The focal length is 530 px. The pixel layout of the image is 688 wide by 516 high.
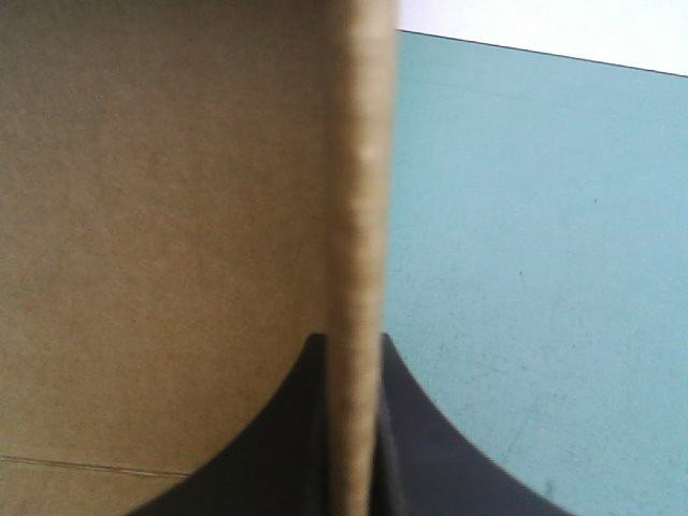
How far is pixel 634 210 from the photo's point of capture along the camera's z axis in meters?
0.42

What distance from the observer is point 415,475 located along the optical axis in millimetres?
68

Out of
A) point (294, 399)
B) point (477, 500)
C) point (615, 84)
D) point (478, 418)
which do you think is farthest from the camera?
point (615, 84)

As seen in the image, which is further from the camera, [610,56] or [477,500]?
[610,56]

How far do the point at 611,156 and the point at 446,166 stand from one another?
0.437 ft

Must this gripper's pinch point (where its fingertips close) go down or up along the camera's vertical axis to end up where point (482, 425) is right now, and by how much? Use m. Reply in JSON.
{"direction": "down", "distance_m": 0.101}

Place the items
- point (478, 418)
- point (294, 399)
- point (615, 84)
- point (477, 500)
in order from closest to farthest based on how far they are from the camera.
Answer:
point (477, 500) < point (294, 399) < point (478, 418) < point (615, 84)

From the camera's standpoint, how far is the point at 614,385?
0.37 meters

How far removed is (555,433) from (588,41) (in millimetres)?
344

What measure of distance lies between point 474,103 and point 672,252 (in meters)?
0.20

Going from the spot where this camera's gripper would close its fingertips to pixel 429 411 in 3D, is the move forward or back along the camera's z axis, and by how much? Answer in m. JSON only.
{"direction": "back", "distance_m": 0.035}

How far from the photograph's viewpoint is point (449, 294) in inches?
16.06

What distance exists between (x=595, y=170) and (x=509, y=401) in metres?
0.20

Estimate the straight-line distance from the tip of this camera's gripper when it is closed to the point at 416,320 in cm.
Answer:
28.7

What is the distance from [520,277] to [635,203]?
4.40 inches

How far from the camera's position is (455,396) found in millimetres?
378

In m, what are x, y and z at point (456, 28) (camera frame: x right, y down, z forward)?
(0.107, -0.193, 0.504)

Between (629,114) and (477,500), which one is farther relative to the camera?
(629,114)

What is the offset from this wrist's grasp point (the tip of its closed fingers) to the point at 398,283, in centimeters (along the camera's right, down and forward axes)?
(4.2, 0.7, 29.2)

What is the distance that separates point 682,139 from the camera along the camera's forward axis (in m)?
0.44

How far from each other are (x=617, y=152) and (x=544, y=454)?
248mm

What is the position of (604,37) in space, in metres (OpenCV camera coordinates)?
(0.237, -0.177, 0.485)

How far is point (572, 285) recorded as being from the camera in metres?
0.40

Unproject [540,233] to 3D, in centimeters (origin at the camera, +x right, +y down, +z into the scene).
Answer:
(15.5, 0.1, 42.0)

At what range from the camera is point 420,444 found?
7.6 centimetres

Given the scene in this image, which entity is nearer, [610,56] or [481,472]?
[481,472]

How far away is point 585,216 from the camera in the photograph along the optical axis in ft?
1.39
